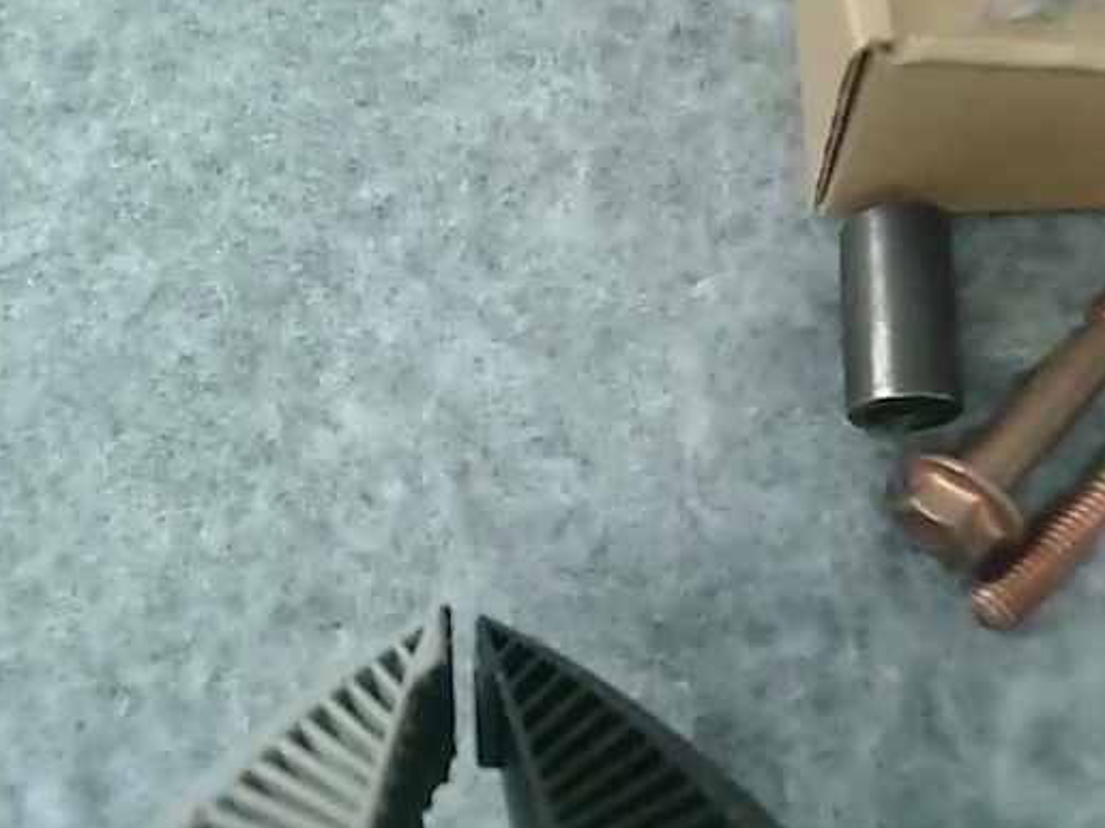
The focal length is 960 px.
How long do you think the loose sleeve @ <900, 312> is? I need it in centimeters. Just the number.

3.6

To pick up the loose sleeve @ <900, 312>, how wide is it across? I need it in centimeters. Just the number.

1.7

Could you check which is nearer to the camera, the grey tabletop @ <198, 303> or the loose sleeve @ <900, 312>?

loose sleeve

